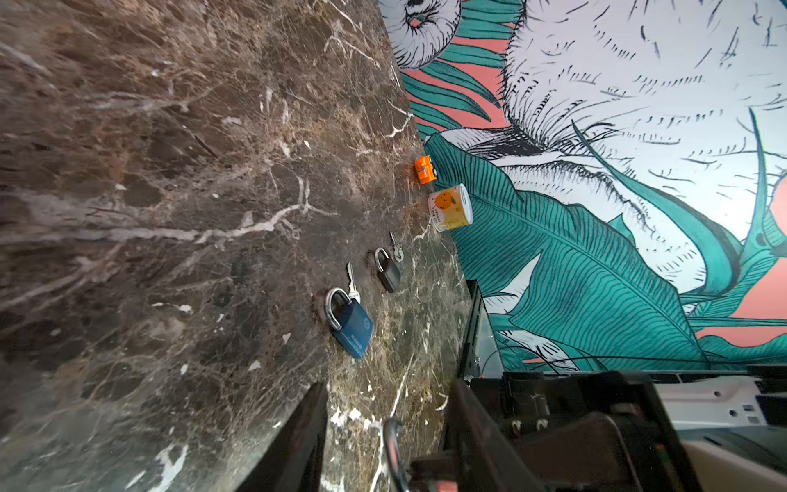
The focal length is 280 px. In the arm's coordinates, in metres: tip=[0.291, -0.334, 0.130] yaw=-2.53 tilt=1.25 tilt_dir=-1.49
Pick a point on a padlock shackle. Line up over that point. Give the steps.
Padlock shackle: at (334, 291)
Where the gripper would land: (203, 399)
Offset right in the picture ≈ 0.082 m
Offset up in the picture ≈ 0.077 m
Picture right, in the arm's axes = (cos(yaw), sin(yaw)) = (cos(-2.53), sin(-2.53)) = (-0.819, -0.574)
Picture up, in the arm's axes = (-sin(yaw), cos(yaw)) = (0.574, -0.819)
Move = offset right × picture right + offset up × picture up = 0.082 × (-0.819, -0.574) + 0.077 × (0.574, -0.819) = (-0.023, -0.110) m
New position = tip + move = (0.291, -0.334) + (-0.023, -0.110) = (0.268, -0.444) m
Length of the move = √((-0.023)² + (-0.110)²) = 0.112 m
Lined up before the move (within 0.02 m)? 0.112 ≥ 0.02, so no
